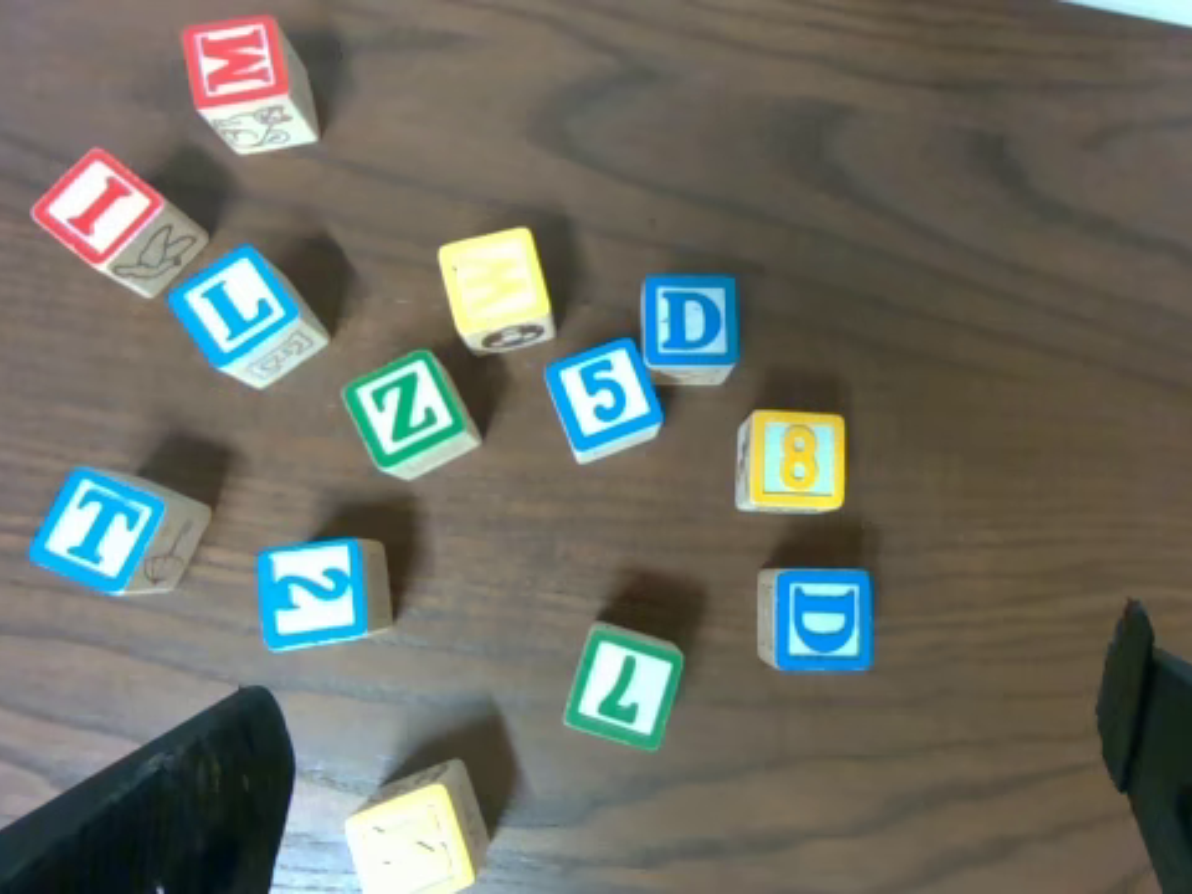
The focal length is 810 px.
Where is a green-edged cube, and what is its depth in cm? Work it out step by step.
Position in the image: (632, 666)
Endpoints: (610, 737), (640, 637)
Apparent size = √((640 - 610)² + (737 - 637)²) = 104 px
True size ≈ 3.1 cm
Depth = focal length × true size / apparent size = 810 × 3.1 / 104 = 24.1 cm
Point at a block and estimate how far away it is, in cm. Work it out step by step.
Position in the image: (103, 212)
Endpoints: (88, 264), (150, 187)
Apparent size = √((150 - 88)² + (264 - 187)²) = 99 px
True size ≈ 3.1 cm
Depth = focal length × true size / apparent size = 810 × 3.1 / 99 = 25.4 cm
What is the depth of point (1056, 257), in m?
0.314
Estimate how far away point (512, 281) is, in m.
0.259
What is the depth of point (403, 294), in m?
0.286
